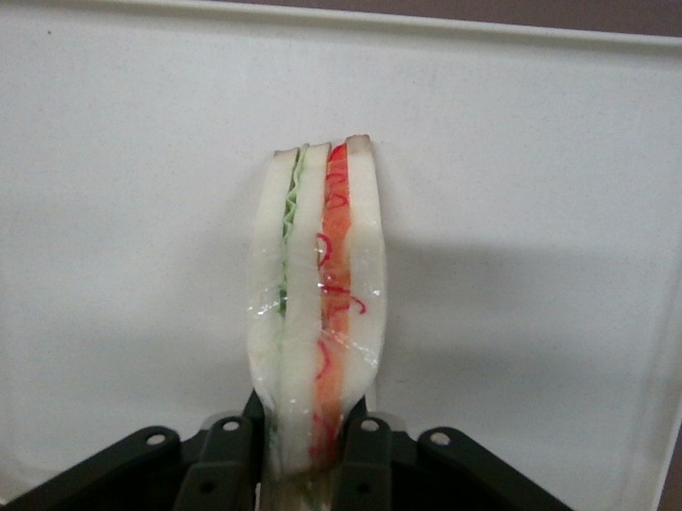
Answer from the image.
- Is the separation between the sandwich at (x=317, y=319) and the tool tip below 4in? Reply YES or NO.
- YES
